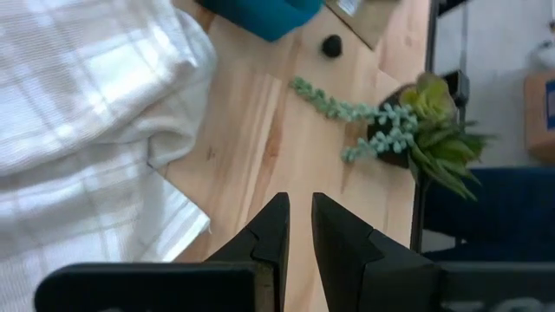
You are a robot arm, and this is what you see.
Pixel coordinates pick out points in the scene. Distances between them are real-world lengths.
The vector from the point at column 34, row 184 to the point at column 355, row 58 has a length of 35.2 cm.
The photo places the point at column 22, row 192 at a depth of 18.1 cm.
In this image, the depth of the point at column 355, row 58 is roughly 36.6 cm.
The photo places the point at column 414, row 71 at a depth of 42.3 cm.
